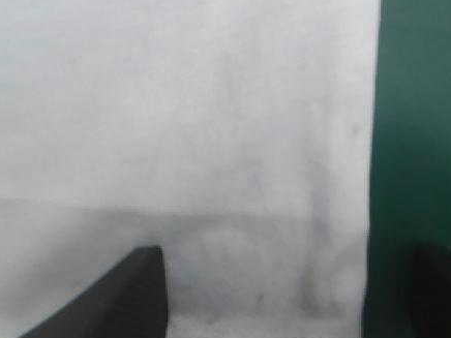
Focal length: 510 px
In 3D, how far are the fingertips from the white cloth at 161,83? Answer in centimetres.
about 5.5cm
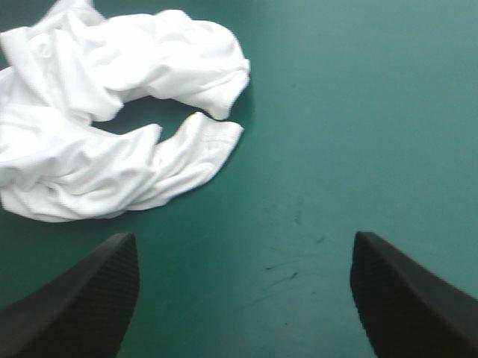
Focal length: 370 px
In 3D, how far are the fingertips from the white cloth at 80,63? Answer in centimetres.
about 28.2cm
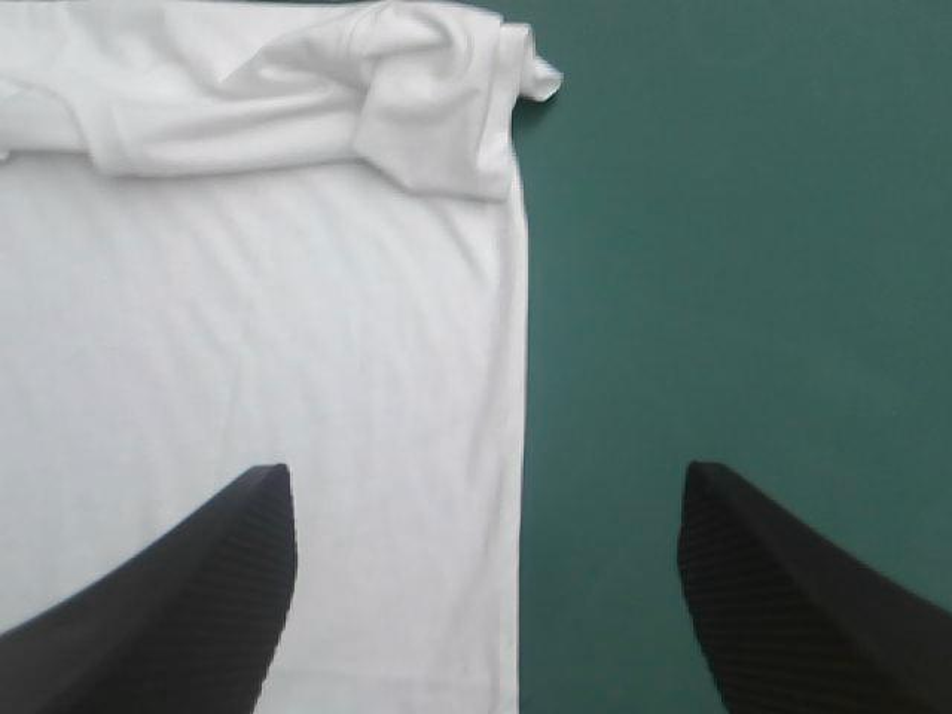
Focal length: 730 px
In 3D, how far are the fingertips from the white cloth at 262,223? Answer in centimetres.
about 34.1cm
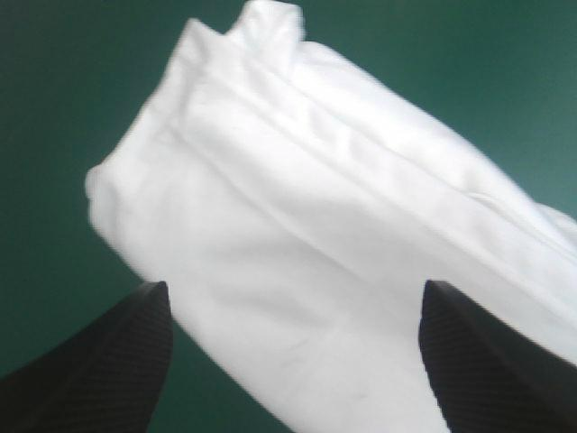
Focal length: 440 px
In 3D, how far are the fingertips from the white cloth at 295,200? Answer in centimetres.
about 13.8cm
